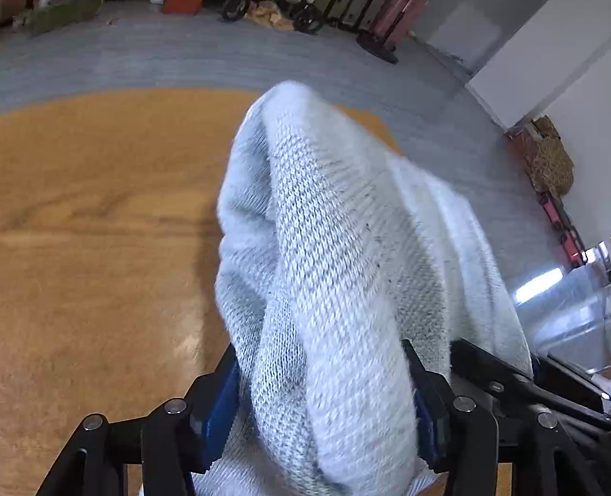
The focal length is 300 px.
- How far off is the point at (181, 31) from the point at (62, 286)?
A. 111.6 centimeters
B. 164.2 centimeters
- B. 164.2 centimeters
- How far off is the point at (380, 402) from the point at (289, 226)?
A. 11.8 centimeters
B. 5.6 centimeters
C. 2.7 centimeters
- B. 5.6 centimeters
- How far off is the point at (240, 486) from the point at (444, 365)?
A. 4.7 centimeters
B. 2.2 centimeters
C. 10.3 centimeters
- C. 10.3 centimeters
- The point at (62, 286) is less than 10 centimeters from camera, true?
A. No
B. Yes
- A. No
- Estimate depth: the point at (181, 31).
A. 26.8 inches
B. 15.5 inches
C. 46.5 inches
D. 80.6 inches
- C. 46.5 inches
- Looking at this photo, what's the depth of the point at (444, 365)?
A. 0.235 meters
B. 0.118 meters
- B. 0.118 meters
